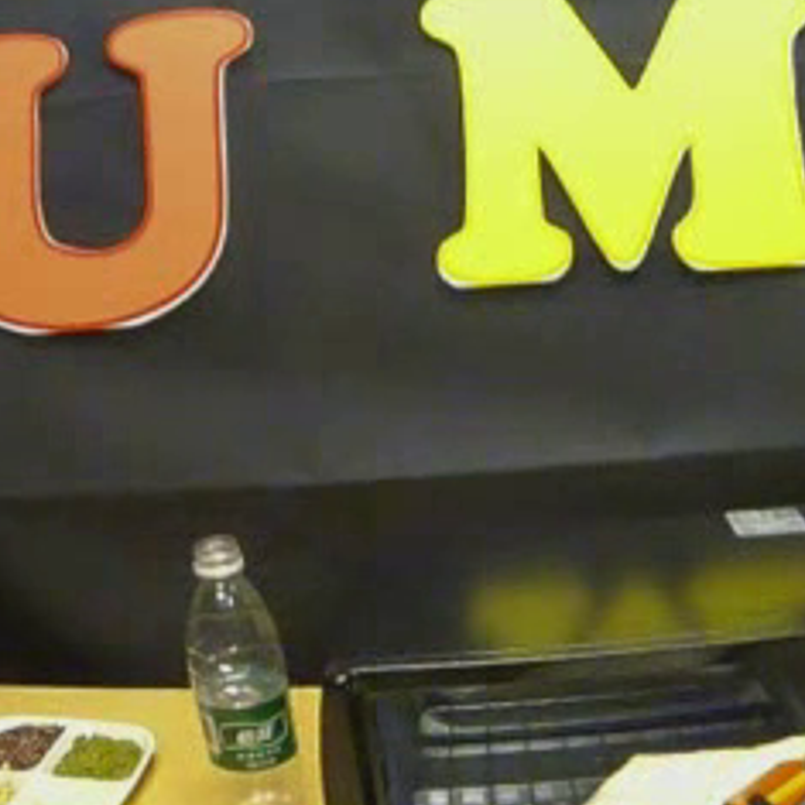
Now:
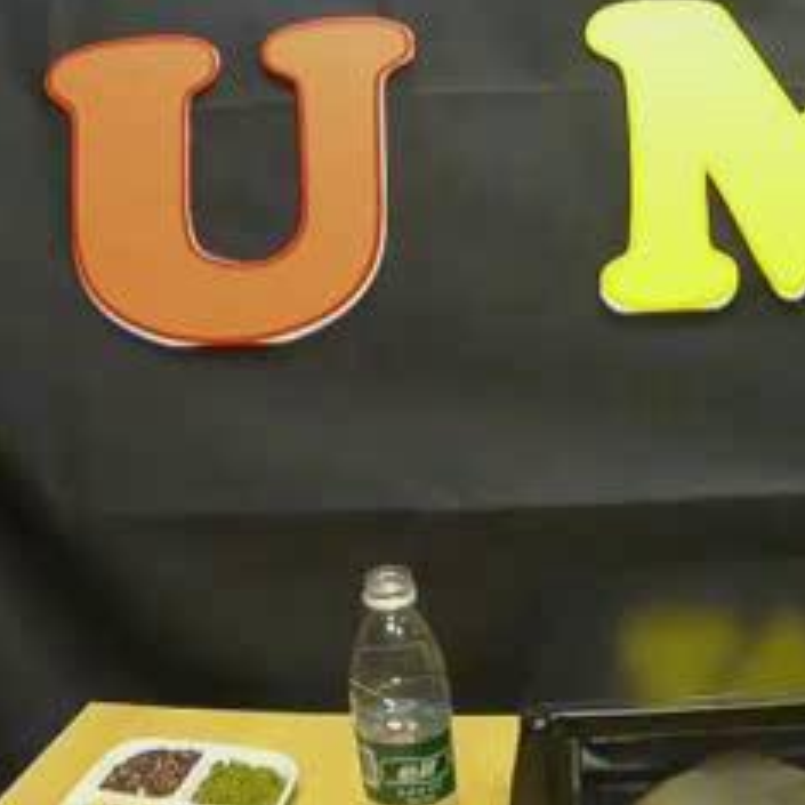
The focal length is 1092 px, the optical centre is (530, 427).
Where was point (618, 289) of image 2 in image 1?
[455, 265]
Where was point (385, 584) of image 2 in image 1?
[213, 552]
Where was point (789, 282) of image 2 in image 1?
[623, 254]
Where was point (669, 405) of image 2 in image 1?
[507, 377]
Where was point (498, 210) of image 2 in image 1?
[336, 192]
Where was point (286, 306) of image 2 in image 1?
[133, 291]
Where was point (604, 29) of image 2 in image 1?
[439, 12]
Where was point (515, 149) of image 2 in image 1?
[352, 131]
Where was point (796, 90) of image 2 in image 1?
[628, 67]
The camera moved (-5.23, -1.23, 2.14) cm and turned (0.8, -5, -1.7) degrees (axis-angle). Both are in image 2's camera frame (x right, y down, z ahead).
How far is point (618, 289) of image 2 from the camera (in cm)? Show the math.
In image 1: (455, 265)
Lens distortion: too large to triangulate
Depth ≈ 85.4 cm
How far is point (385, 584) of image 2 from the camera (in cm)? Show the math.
In image 1: (213, 552)
Lens distortion: too large to triangulate
Depth ≈ 61.3 cm
